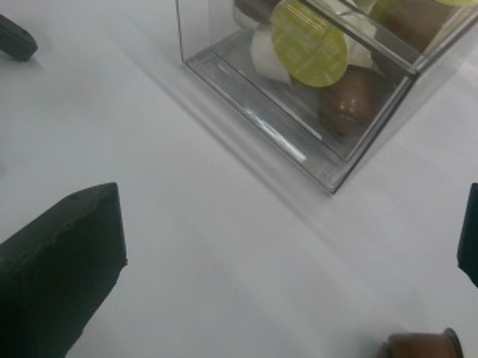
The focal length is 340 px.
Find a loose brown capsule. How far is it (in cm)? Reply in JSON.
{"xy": [420, 347], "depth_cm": 15.6}
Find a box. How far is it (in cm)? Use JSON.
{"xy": [273, 139], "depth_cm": 24.3}
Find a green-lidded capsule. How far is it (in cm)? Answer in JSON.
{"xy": [308, 40], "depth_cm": 19.2}
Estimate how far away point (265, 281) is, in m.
0.20
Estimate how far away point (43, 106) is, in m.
0.23
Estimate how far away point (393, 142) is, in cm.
25.7
